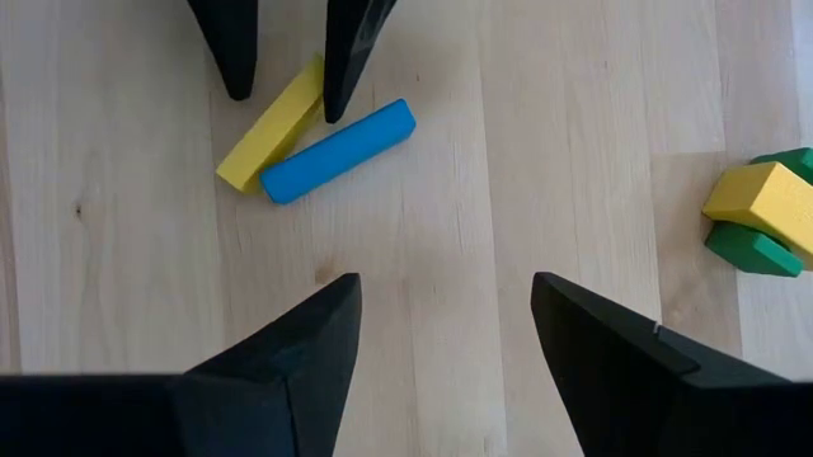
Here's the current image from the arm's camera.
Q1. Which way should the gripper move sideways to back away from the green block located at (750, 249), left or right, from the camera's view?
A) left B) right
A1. A) left

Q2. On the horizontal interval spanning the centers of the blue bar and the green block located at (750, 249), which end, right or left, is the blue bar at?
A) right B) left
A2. B) left

